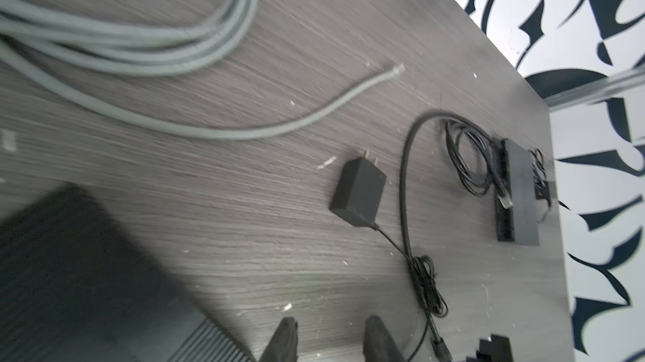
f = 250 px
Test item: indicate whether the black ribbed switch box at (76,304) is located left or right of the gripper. left
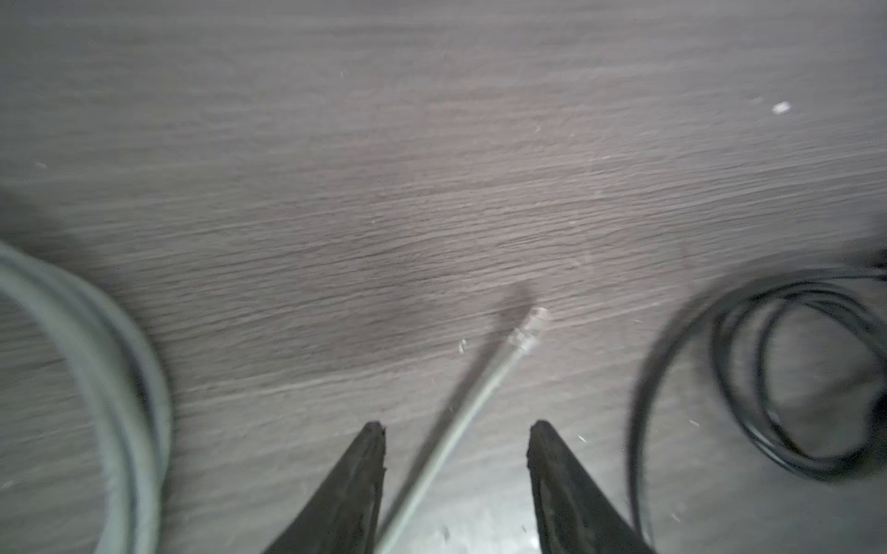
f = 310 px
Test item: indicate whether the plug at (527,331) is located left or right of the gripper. right
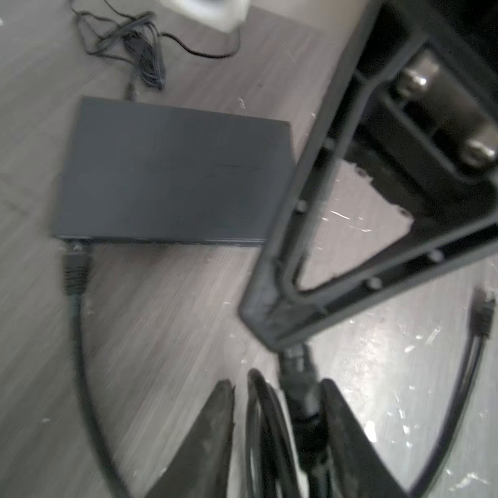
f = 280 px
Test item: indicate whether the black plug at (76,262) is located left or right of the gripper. left
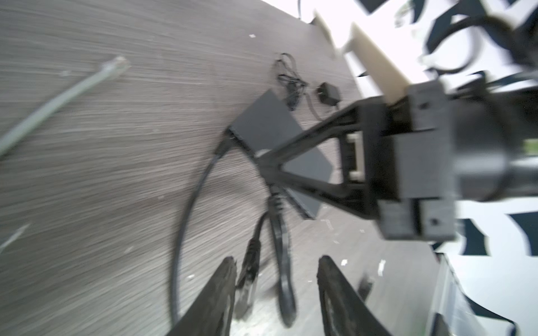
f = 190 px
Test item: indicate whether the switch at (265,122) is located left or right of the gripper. left
